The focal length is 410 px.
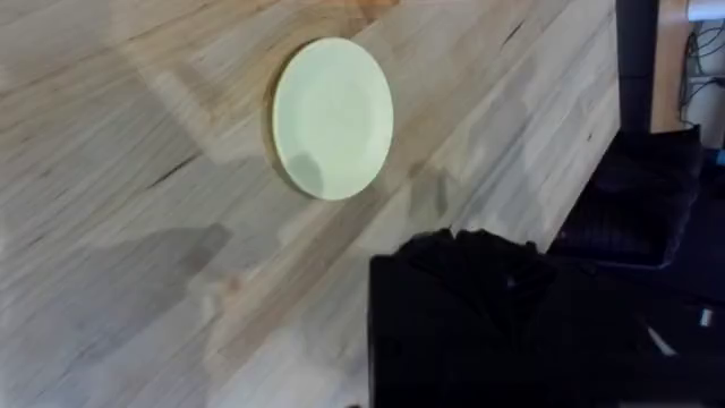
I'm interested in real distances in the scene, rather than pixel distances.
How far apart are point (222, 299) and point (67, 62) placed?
15.6cm

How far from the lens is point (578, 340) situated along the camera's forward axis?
12.9cm

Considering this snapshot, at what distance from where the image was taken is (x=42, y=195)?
19.4 cm

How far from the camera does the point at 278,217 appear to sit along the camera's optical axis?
28.8 centimetres

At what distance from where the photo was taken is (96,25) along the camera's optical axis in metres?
0.198

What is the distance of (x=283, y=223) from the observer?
293 millimetres

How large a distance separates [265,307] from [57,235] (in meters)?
0.136

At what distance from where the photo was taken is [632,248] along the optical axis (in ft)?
3.788

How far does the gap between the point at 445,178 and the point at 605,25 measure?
466mm

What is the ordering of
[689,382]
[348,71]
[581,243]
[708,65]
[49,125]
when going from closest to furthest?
1. [689,382]
2. [49,125]
3. [348,71]
4. [581,243]
5. [708,65]

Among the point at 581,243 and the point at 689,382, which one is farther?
the point at 581,243

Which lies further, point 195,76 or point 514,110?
point 514,110

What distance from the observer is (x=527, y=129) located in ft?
1.747

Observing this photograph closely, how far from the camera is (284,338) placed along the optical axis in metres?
0.311

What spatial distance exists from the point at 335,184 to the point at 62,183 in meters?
0.171

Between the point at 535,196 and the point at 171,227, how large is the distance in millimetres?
500

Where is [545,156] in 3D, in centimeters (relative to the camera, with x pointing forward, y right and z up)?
(58.7, 26.5, 7.3)

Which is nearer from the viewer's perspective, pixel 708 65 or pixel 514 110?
pixel 514 110

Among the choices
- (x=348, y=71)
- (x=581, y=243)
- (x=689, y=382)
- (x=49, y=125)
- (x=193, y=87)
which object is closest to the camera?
(x=689, y=382)

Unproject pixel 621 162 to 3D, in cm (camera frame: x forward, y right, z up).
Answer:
(113.9, 72.4, 12.6)

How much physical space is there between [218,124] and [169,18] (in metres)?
0.060

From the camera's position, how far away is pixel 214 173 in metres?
0.251

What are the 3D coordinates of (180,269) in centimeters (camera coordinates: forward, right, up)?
(24.6, -10.7, -3.6)
